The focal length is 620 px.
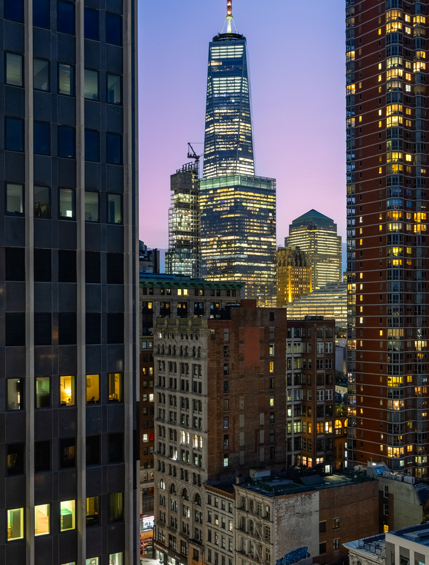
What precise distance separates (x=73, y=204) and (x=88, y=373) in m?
11.9

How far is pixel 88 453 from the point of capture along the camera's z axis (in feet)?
144

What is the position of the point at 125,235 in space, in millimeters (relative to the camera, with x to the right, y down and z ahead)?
(-6514, -3452, 45821)

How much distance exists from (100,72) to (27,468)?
2824cm

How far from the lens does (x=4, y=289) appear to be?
136 feet

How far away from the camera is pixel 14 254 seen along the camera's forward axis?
41891 millimetres

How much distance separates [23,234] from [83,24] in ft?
51.5

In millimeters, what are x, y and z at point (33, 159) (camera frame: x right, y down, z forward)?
(-12329, -8387, 42552)

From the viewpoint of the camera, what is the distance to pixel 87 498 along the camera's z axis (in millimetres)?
43353

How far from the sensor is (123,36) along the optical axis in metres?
46.3

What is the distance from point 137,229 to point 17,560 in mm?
24455

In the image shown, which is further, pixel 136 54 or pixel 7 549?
pixel 136 54

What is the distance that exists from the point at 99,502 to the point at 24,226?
65.4ft

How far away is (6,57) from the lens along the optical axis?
4206 cm

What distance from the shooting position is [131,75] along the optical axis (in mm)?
46809

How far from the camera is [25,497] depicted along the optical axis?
136 feet

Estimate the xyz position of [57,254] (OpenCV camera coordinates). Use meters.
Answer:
(-10.87, -1.97, 43.33)

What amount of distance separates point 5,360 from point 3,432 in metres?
4.70

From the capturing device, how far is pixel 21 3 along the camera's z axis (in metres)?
42.6
